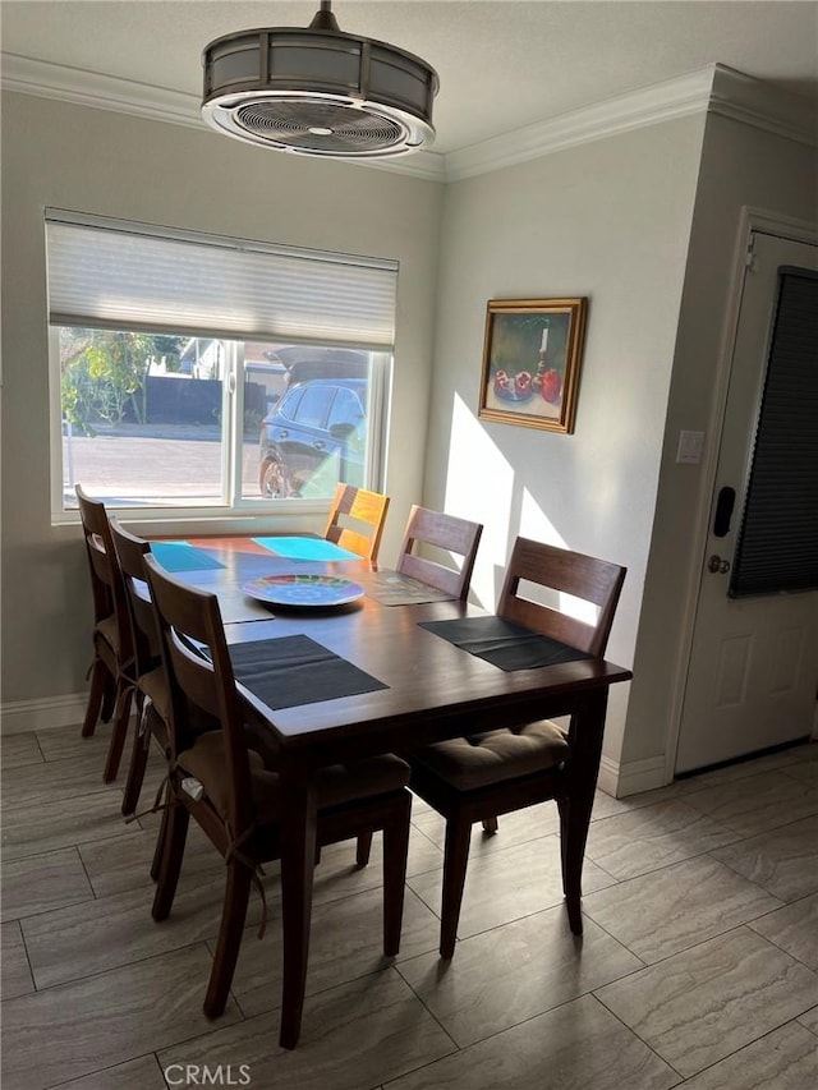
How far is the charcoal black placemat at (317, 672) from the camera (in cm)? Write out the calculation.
Endpoints: (229, 647), (387, 687)
True size ≈ 38.2 cm
Apparent size = √((387 − 229)² + (687 − 647)²) = 163 px
Focal length ≈ 810 px
Distance from the camera = focal length × true size ÷ apparent size = 810 × 38.2 ÷ 163 = 189.8 cm
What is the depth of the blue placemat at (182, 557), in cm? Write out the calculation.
Endpoints: (150, 544), (224, 568)
True size ≈ 27.8 cm
Apparent size = √((224 − 150)² + (568 − 544)²) = 78 px
Distance from the camera = focal length × true size ÷ apparent size = 810 × 27.8 ÷ 78 = 288.7 cm
